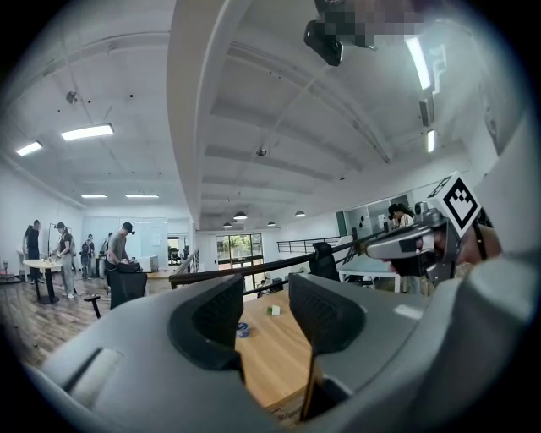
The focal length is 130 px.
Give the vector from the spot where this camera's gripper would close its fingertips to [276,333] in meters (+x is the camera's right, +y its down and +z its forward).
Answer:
(0.035, 0.577, 0.419)

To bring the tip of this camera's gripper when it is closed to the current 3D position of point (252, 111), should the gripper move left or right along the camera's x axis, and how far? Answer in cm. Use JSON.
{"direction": "left", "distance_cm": 34.9}

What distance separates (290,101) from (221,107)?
1367 mm

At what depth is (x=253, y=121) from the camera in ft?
7.69

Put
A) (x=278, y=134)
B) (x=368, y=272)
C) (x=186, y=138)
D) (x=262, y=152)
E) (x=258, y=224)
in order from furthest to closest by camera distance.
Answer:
1. (x=258, y=224)
2. (x=278, y=134)
3. (x=262, y=152)
4. (x=368, y=272)
5. (x=186, y=138)

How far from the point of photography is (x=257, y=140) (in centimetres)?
322.7

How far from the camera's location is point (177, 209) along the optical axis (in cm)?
502.1

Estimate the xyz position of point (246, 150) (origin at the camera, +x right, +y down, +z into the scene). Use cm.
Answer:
(-67.7, -194.7, 359.7)

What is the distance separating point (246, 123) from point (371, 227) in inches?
304.07

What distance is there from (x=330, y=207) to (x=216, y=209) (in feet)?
22.48

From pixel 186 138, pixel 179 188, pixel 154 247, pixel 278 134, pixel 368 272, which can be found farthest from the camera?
pixel 179 188

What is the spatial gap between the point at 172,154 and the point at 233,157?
74.90 inches

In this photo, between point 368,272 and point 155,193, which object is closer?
point 368,272

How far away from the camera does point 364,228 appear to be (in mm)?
6335

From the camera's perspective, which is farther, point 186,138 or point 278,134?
point 278,134

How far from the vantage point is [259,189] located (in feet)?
20.11

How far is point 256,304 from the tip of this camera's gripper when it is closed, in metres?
1.00

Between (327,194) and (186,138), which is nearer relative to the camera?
(186,138)

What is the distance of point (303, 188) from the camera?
690.5 cm

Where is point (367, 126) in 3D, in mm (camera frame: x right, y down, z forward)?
(2382, -2145, 2246)

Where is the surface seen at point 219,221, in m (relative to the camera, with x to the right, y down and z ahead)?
(-3.479, 0.437, 8.630)

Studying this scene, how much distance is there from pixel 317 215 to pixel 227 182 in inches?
214.38

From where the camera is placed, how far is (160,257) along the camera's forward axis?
413.6cm

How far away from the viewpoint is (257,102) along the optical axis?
2.03 metres

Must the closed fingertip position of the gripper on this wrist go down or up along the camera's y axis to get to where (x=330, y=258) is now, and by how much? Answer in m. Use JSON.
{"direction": "down", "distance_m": 0.483}

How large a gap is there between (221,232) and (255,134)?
656.8cm

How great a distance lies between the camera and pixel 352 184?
219.94 inches
